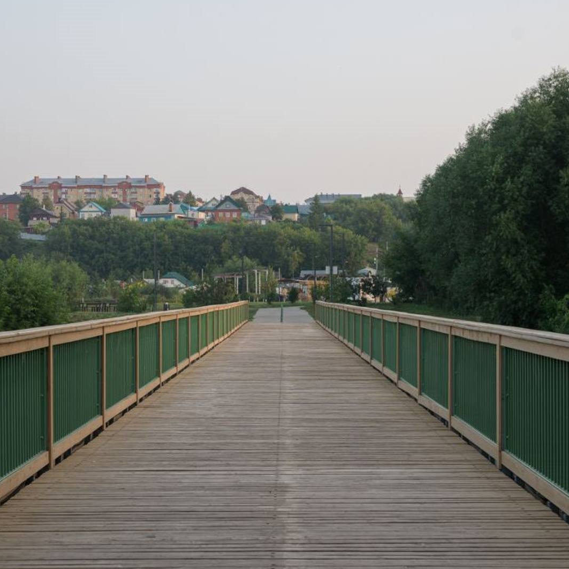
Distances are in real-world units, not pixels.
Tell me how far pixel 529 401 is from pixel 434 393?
4.28 m

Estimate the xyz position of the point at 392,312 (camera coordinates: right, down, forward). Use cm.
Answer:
(166, 44, 1505)

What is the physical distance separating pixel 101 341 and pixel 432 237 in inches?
2122

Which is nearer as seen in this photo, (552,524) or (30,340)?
(552,524)

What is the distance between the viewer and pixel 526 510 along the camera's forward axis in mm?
6280

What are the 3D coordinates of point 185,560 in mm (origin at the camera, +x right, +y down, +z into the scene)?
(-514, 1434, 5038)

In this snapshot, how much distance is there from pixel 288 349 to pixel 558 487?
1920cm

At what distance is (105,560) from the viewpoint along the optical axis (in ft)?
16.5

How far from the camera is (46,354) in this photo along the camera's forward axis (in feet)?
24.4

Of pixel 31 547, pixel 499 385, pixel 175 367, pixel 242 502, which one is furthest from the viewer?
pixel 175 367

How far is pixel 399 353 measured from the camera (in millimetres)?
14152

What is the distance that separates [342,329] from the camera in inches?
1109

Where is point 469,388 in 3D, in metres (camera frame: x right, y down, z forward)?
(1.72, 0.96, 9.07)

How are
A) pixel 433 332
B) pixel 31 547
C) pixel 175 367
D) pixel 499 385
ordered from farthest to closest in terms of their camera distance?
pixel 175 367
pixel 433 332
pixel 499 385
pixel 31 547

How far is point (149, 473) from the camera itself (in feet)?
24.8

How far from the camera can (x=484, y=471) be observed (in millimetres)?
7698

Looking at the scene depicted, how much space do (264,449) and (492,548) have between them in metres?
3.66

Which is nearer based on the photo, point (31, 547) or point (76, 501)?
point (31, 547)

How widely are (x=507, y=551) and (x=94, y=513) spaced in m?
2.58

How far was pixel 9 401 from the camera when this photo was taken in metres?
6.47

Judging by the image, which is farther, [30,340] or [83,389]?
[83,389]

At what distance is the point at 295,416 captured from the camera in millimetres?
11122

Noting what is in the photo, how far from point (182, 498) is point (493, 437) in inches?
109
